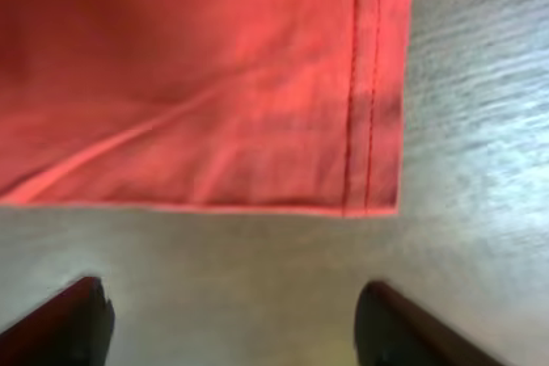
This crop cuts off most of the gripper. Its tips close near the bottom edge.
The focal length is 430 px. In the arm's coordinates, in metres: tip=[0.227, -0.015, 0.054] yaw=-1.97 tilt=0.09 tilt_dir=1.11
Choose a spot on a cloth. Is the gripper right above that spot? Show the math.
Cloth: pixel (176, 85)
Spot straight below the gripper: (249, 213)
Offset right in the image ≈ -0.023 m
Offset up in the image ≈ 0.047 m
Image right, in the arm's axes = (cos(yaw), sin(yaw)) = (cos(-1.97), sin(-1.97)) = (-0.389, -0.921)
Image up, in the arm's axes = (-sin(yaw), cos(yaw)) = (0.921, -0.389)
Move = offset right * image right + offset up * image up = -0.023 * (-0.389, -0.921) + 0.047 * (0.921, -0.389) = (0.052, 0.003) m
Target = tip + move = (0.227, -0.015) + (0.052, 0.003) = (0.279, -0.012) m
Distance to move = sqrt(0.052^2 + 0.003^2) = 0.052 m
Lined up (within 0.02 m)? 0.052 >= 0.02, so no
